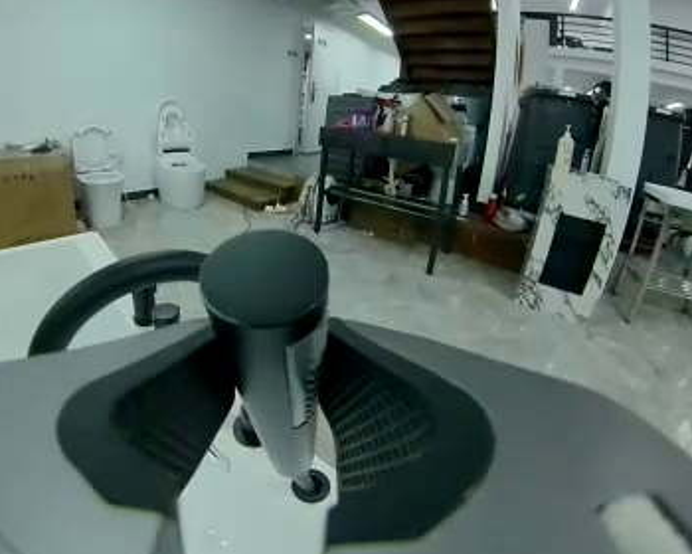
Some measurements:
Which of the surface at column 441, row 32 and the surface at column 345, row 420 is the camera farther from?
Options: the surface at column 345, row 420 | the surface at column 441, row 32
the surface at column 441, row 32
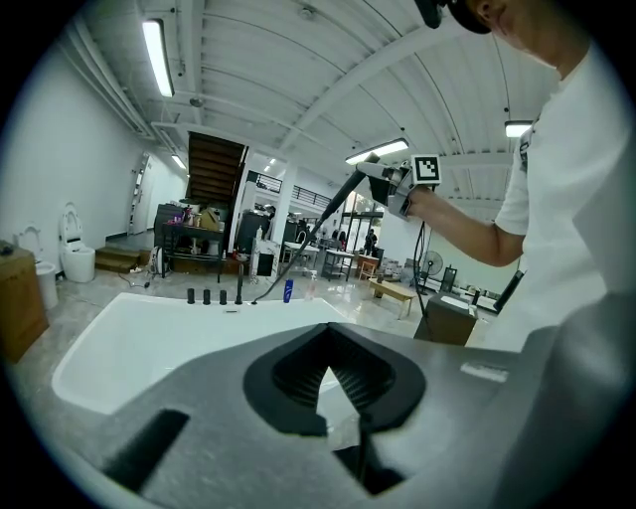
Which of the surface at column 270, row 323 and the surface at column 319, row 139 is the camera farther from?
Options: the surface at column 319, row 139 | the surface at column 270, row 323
the surface at column 319, row 139
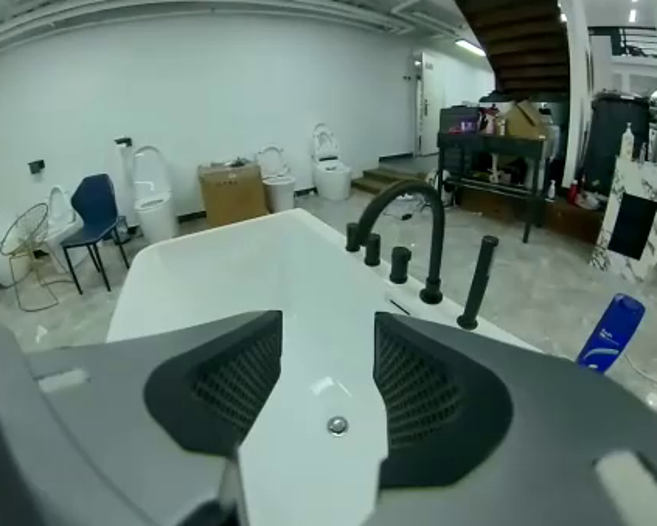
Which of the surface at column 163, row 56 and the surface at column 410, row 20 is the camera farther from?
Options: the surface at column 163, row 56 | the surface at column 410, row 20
the surface at column 410, row 20
